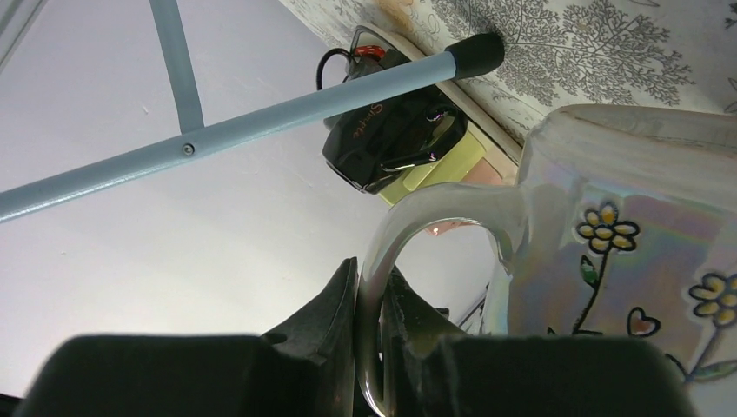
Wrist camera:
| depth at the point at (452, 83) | 27.9 cm. |
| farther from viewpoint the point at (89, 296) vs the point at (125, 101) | The point at (89, 296). |
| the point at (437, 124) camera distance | 30.2 cm. |
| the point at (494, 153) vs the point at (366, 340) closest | The point at (366, 340). |
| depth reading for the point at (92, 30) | 56.7 cm. |
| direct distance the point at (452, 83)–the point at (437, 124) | 3.5 cm. |
